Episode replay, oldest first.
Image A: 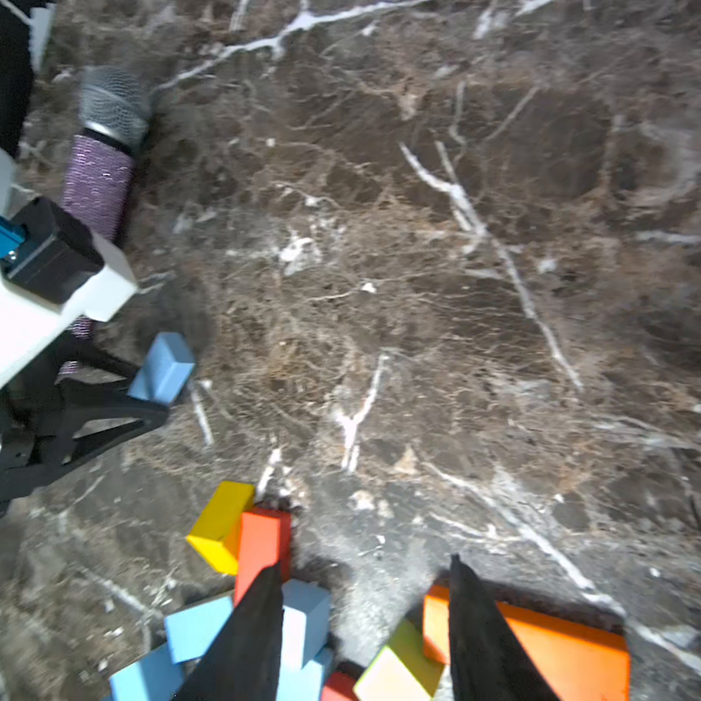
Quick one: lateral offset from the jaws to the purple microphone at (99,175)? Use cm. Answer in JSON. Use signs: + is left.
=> {"left_cm": 21.2}
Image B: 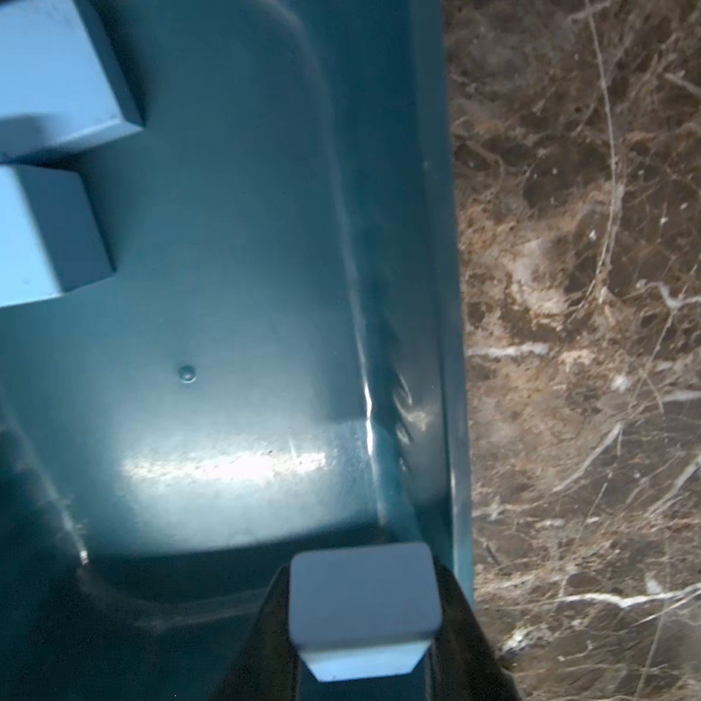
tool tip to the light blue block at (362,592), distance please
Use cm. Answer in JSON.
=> {"estimate_cm": 2.1}
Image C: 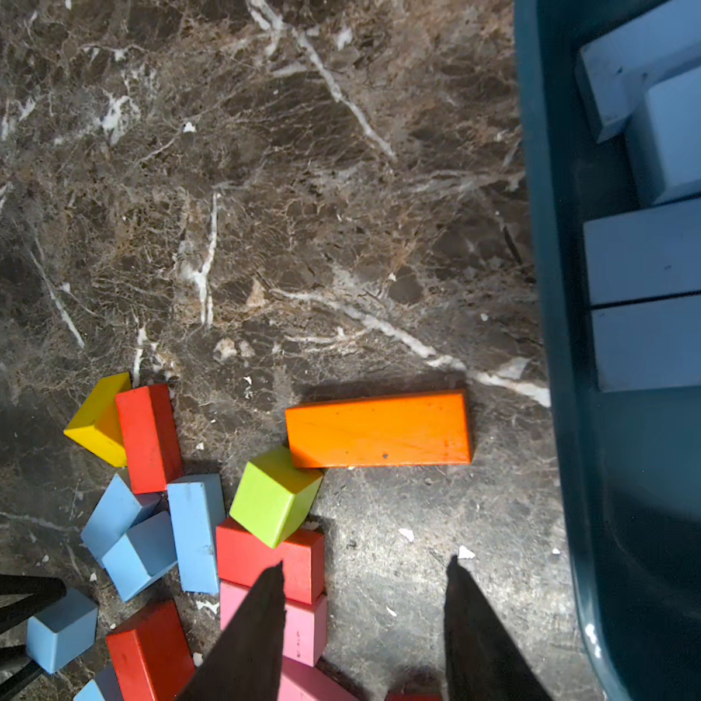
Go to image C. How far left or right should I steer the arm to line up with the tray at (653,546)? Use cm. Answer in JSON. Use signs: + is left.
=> {"left_cm": -11.4}
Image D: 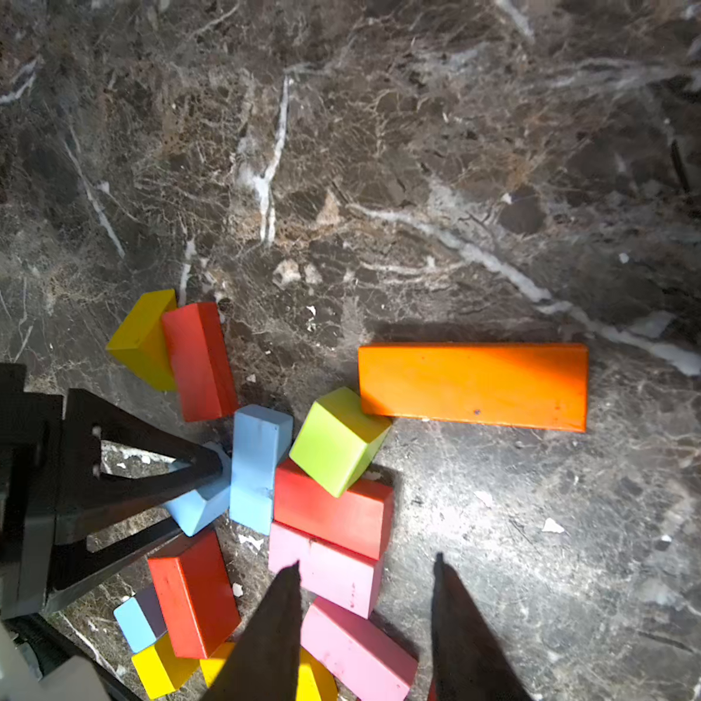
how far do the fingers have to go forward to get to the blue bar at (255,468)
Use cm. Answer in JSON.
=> {"estimate_cm": 9.9}
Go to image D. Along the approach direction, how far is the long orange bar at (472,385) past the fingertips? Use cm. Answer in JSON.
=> {"estimate_cm": 7.3}
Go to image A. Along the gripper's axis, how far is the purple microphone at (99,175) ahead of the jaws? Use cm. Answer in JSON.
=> {"estimate_cm": 28.0}
